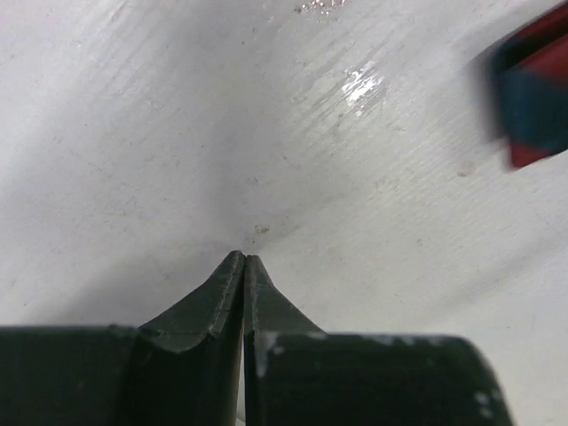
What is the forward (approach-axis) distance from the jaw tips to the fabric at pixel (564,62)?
2.4 cm
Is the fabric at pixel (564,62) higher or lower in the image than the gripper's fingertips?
Higher
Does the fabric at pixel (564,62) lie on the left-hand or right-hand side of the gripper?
Right
